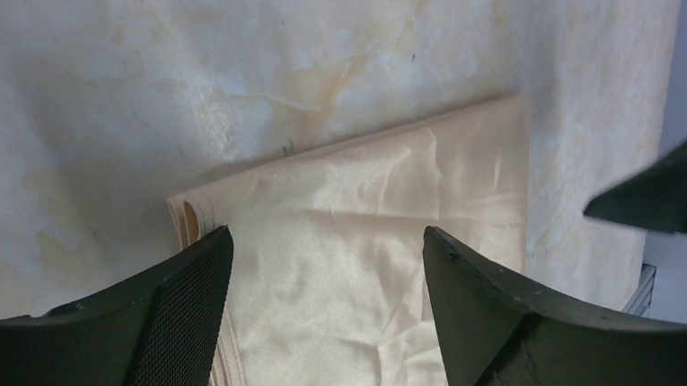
Distance of the cloth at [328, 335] from the gripper fingertips? Answer in a sentence.
Answer: Distance from the claw tips to the cloth is estimated at 8.2 centimeters.
